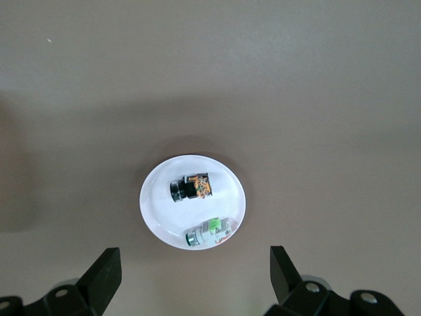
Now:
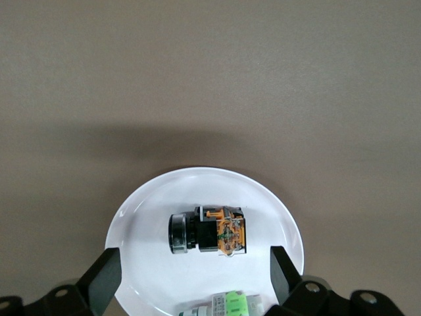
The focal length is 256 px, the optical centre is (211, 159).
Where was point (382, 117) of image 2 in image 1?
[276, 112]
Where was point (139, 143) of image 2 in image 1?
[147, 147]
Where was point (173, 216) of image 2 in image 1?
[171, 183]
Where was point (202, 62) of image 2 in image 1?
[172, 99]
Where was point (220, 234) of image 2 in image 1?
[196, 188]
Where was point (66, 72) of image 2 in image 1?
[101, 116]
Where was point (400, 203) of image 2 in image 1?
[295, 156]
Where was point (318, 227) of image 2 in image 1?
[252, 177]
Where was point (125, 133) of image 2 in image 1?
[138, 143]
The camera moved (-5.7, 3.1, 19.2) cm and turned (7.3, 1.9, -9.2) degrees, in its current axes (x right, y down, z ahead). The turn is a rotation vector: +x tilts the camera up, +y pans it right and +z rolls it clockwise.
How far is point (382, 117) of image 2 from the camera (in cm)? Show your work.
Match in image 1: (276, 112)
Lens distortion: small
With the camera's turn undone = (276, 112) rotated by (-7.3, -1.9, 9.2) degrees = (270, 155)
Disparity in x = 270 − 382 = -112 px
Pixels from centre = 270 − 211 = 59 px
Depth = (focal length × move right − pixels from centre × move ahead) ÷ disparity = (256 × (-5.7) − 59 × 19.2) ÷ (-112) = (-1459.2 − 1132.8) ÷ (-112) = -2592 ÷ (-112) = 23.1 cm
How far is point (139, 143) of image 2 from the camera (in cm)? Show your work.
Match in image 1: (147, 147)
Lens distortion: small
With the camera's turn undone = (147, 147) rotated by (-7.3, -1.9, 9.2) degrees = (138, 169)
Disparity in y = 169 − 143 = 26 px
Pixels from centre = 169 − 159 = 10 px
Depth = (focal length × move down − pixels from centre × move ahead) ÷ disparity = (256 × 3.1 − 10 × 19.2) ÷ 26 = (793.6 − 192) ÷ 26 = 601.6 ÷ 26 = 23.1 cm
